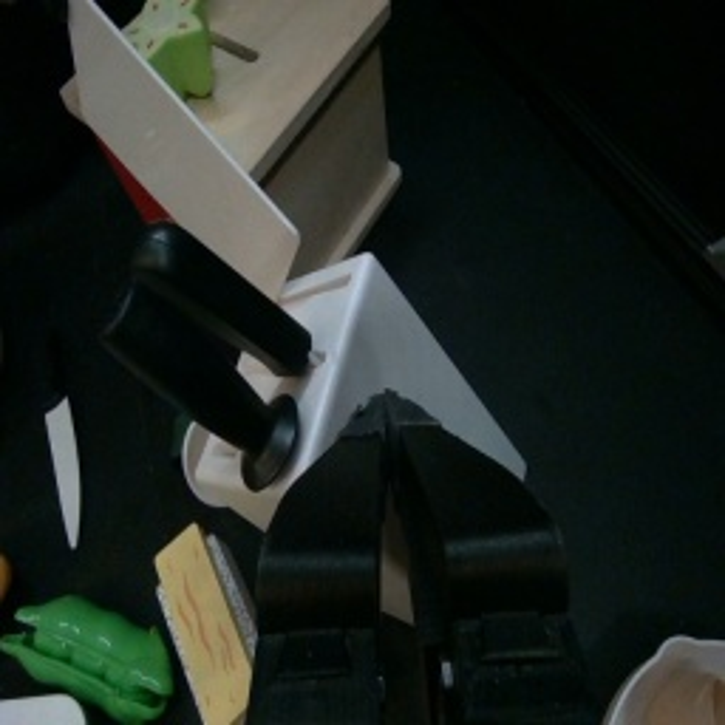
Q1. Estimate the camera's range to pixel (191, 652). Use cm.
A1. ~19.3 centimetres

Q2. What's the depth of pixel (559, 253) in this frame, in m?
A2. ~0.278 metres

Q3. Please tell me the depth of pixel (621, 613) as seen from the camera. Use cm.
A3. ~19.4 centimetres

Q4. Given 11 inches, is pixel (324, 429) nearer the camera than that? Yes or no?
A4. Yes

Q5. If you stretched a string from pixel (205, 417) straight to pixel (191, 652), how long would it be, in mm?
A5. ~129 millimetres

